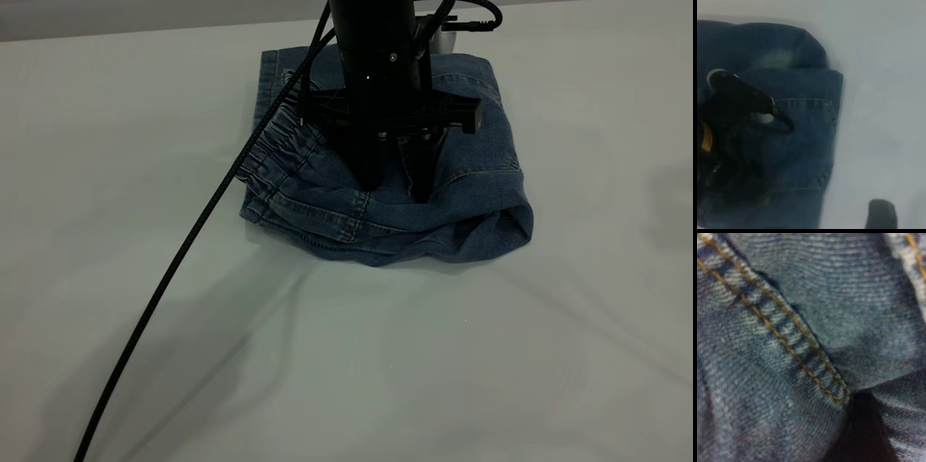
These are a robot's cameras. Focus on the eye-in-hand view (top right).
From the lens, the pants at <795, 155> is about 523 mm away.
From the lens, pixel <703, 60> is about 574 mm away.
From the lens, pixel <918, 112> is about 541 mm away.
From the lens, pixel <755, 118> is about 529 mm away.
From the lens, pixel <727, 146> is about 517 mm away.
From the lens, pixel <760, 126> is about 530 mm away.
